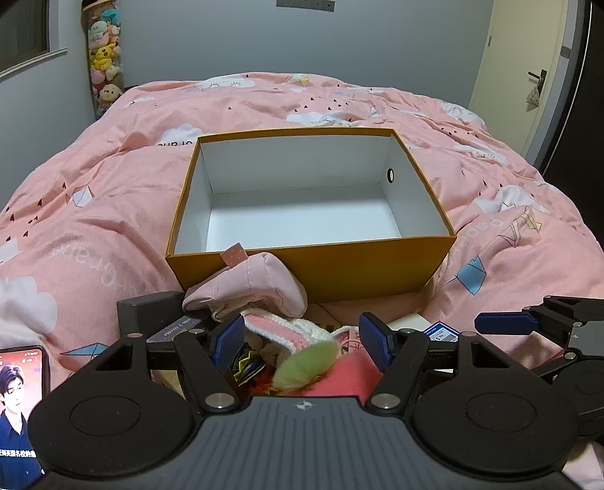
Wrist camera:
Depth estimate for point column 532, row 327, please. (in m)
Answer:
Estimated at 0.14 m.
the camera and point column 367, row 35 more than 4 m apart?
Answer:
Nope.
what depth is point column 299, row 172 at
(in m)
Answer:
Its depth is about 0.44 m.
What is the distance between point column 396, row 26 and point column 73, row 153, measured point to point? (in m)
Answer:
It's about 2.36 m.
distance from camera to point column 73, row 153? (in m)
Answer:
Approximately 0.46 m.
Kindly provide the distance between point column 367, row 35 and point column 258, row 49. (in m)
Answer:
Approximately 0.87 m.
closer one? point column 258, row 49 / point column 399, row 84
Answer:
Point column 258, row 49 is nearer.
